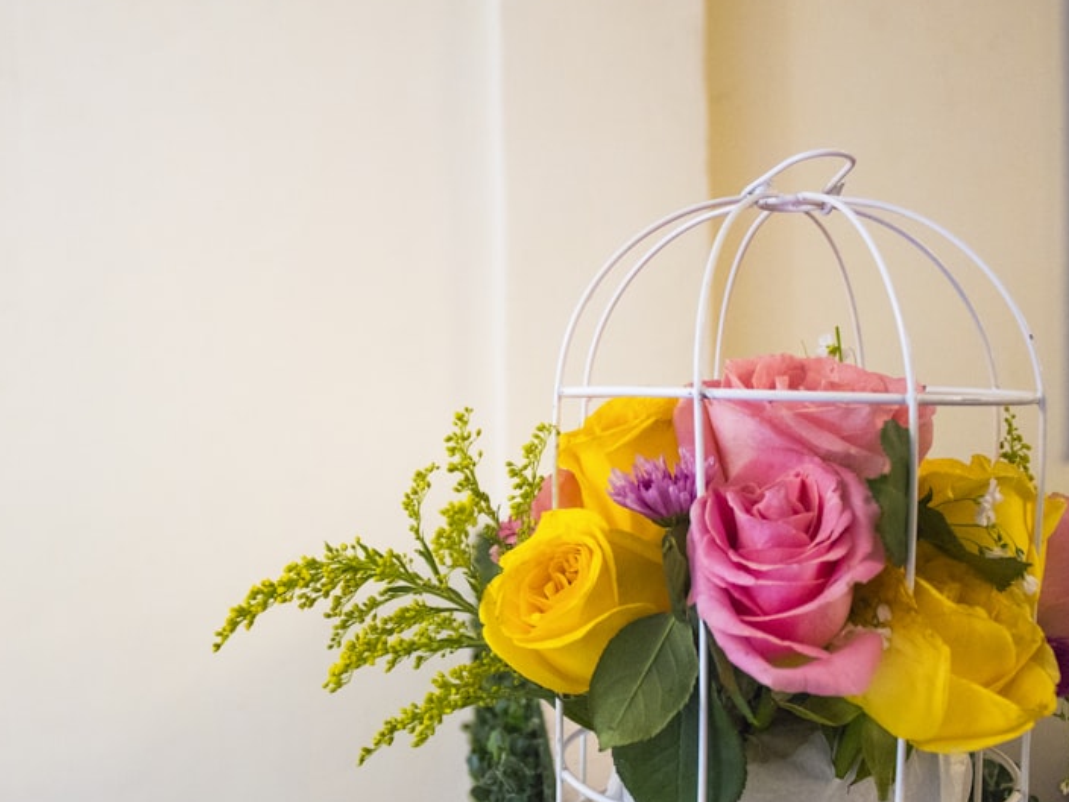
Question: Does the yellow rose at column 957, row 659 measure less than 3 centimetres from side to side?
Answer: No

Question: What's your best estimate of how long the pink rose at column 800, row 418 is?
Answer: Around 7.9 centimetres

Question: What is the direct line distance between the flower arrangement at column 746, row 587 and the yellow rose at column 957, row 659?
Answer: Around 6.7 centimetres

